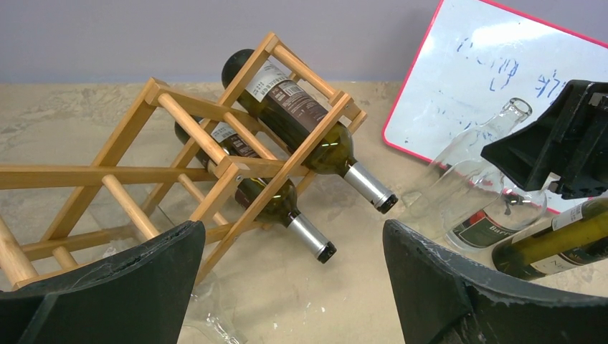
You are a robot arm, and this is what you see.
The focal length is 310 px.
**gap between jaw tips and the wine rack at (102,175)?**
My estimate: 0.249 meters.

